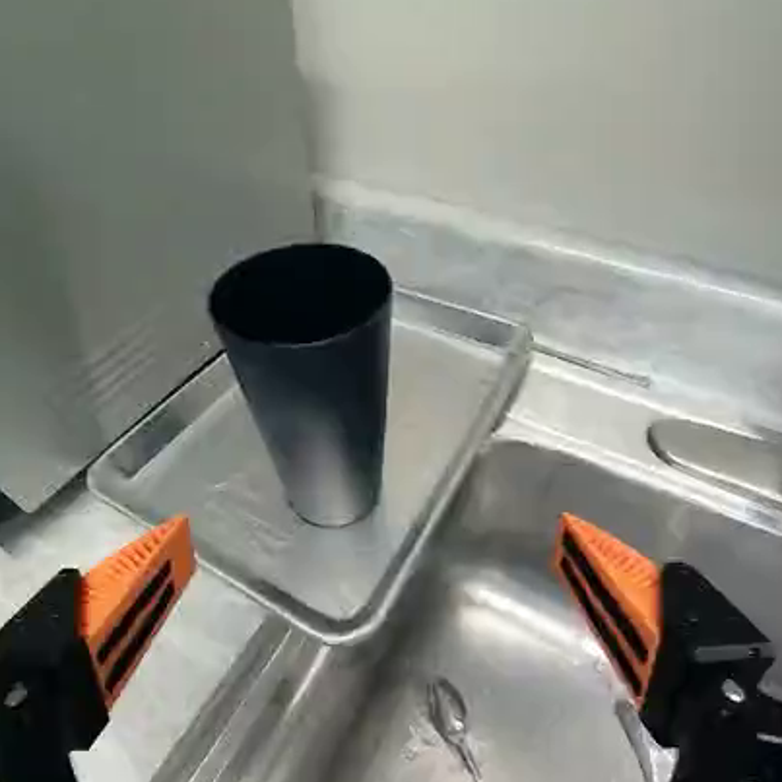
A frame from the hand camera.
Determine the physical width of the dark cup seen at [305, 404]. Answer in a sentence.
Edge to edge, the dark cup seen at [305, 404] spans 0.075 metres.
How much is the distance from the metal tray seen at [241, 521] to the spoon seen at [451, 715]? Answer in a sentence.
distance from the metal tray seen at [241, 521] to the spoon seen at [451, 715] is roughly 0.277 metres
How long is the dark cup seen at [305, 404] in actual size? Answer in a sentence.
In real life, the dark cup seen at [305, 404] is about 0.159 metres long.
